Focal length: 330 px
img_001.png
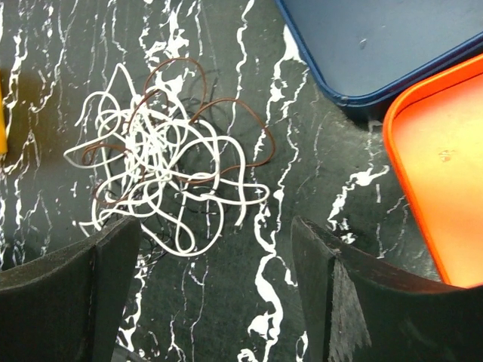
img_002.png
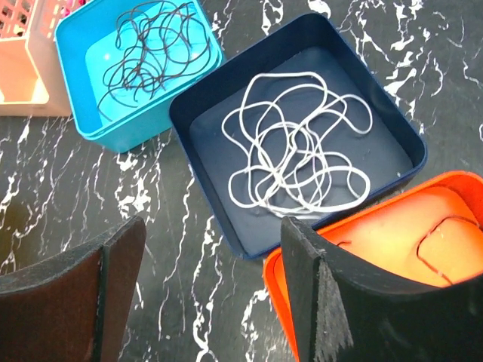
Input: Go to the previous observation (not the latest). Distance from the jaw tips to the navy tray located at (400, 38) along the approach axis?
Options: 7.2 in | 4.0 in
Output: 4.0 in
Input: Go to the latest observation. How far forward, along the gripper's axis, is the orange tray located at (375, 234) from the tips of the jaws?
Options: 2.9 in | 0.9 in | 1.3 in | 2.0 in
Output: 2.9 in
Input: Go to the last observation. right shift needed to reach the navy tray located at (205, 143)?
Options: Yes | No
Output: No
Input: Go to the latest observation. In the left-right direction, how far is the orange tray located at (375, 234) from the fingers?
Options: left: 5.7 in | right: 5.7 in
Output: right: 5.7 in
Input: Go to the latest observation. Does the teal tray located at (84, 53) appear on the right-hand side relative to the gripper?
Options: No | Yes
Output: No
